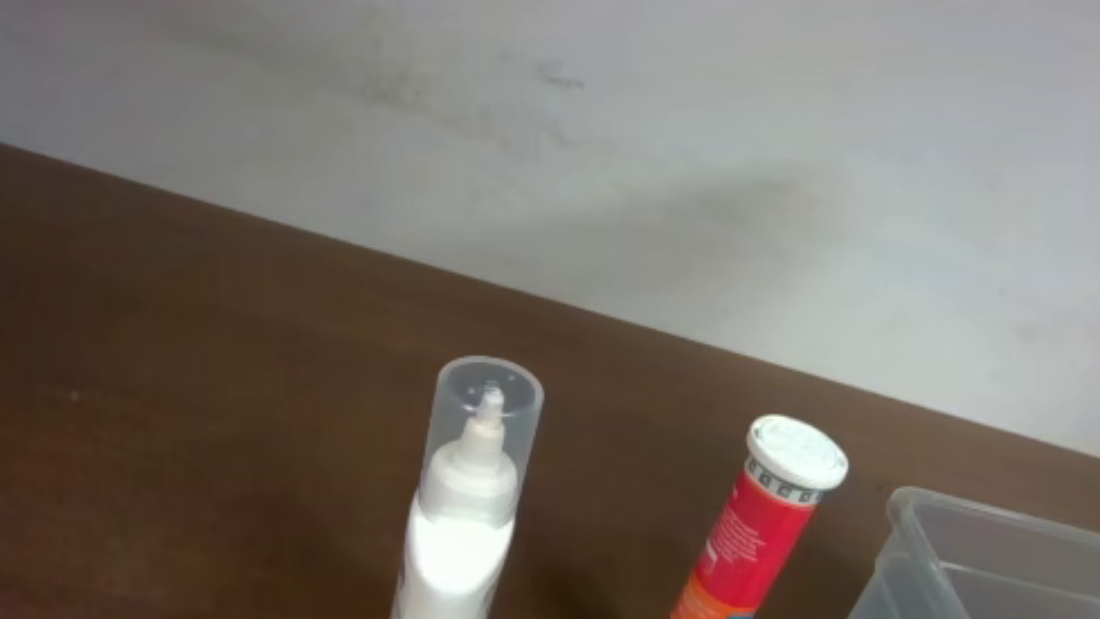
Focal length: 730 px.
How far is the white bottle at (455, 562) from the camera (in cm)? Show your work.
Actual size ≈ 2.6 cm
Endpoints: (406, 552), (498, 572)
Size in pixels = √((498 − 406)² + (572 − 552)²) = 94 px
Depth = focal length × actual size / size in pixels = 730 × 2.6 / 94 = 20.2 cm
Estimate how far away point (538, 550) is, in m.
0.36
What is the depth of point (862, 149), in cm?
57.0
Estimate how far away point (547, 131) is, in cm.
55.3
